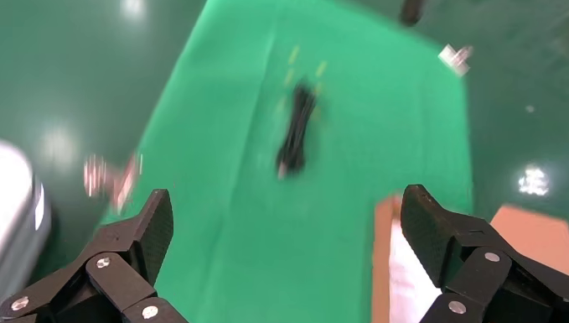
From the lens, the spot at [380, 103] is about 0.678 metres away.
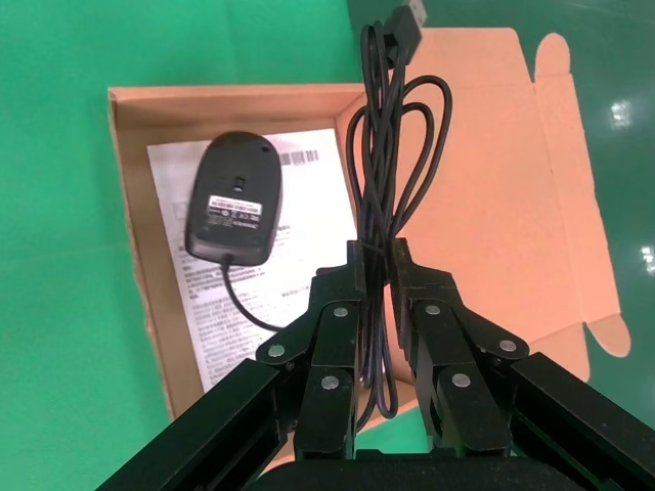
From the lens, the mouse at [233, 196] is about 0.307 metres away.
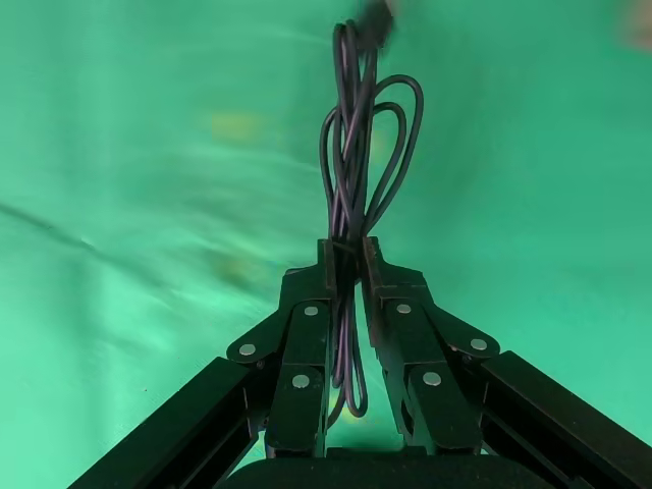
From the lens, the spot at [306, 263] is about 0.210 metres away.
